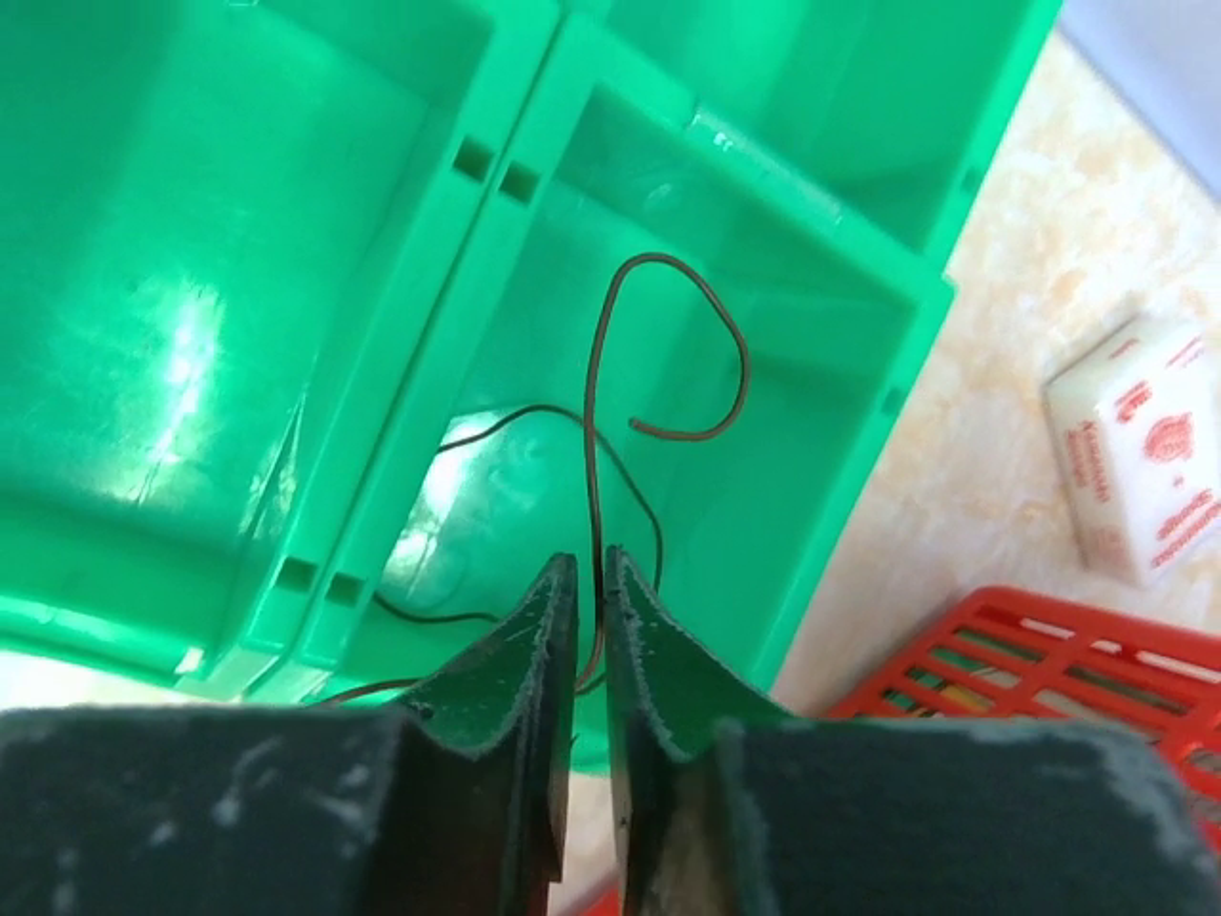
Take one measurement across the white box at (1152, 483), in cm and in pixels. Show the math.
True size ~ 11.7 cm
Edges: (1113, 330), (1174, 567)
Size in the image = sqrt((1174 - 1113)**2 + (567 - 330)**2) = 245 px
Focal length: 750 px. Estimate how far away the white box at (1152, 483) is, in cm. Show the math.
Depth = focal length * true size / size in the image = 750 * 11.7 / 245 = 35.8 cm
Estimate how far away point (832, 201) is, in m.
0.176
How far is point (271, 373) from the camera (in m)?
0.209
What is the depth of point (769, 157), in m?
0.167
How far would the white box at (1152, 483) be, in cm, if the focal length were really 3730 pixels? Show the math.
Depth = focal length * true size / size in the image = 3730 * 11.7 / 245 = 178.1 cm
